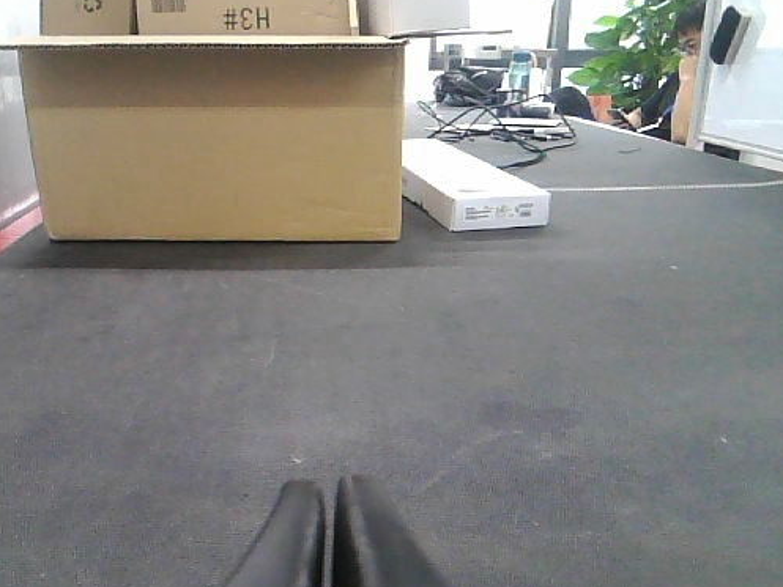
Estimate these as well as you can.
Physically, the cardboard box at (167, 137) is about 44cm in length.
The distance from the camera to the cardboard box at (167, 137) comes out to 94cm.
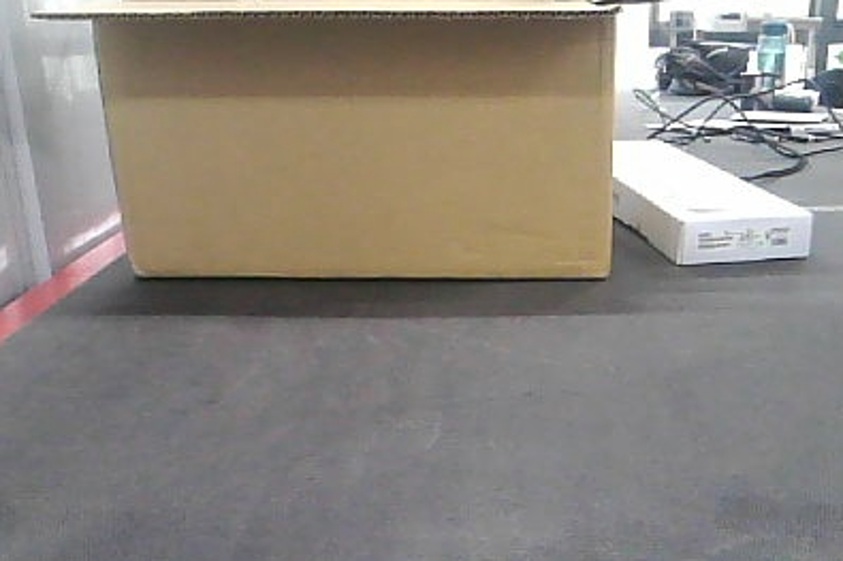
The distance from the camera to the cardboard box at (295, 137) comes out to 94cm.
